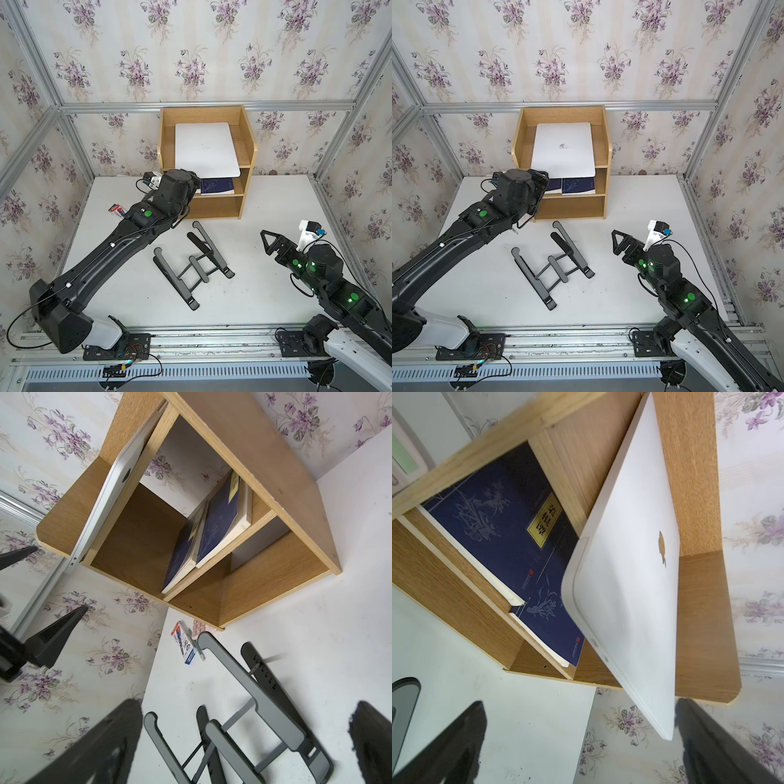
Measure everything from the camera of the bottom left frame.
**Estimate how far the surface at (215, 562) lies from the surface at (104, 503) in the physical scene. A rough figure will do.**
Roughly 180mm.

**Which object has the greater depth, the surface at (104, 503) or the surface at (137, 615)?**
The surface at (137, 615).

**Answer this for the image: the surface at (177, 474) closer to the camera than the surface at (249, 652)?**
No.

